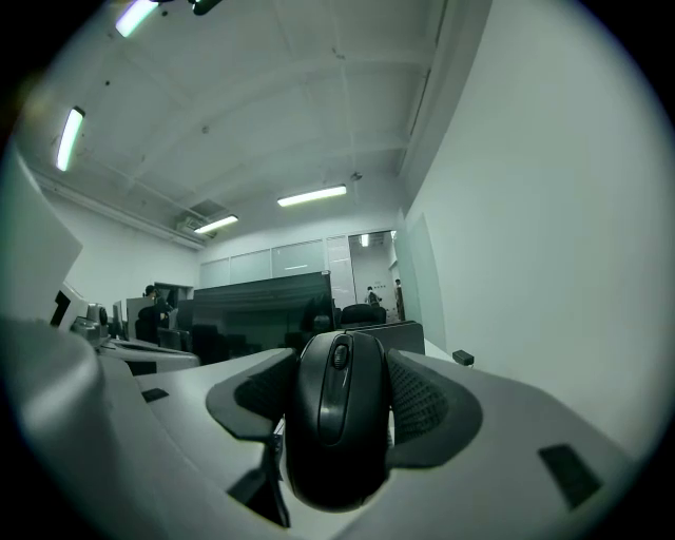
[request] Where in the image can you see a black mouse?
[reply] 339,417
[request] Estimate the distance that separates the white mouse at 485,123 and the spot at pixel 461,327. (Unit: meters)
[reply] I don't see a white mouse.
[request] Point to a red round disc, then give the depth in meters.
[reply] I can't tell, because I don't see any red round disc.
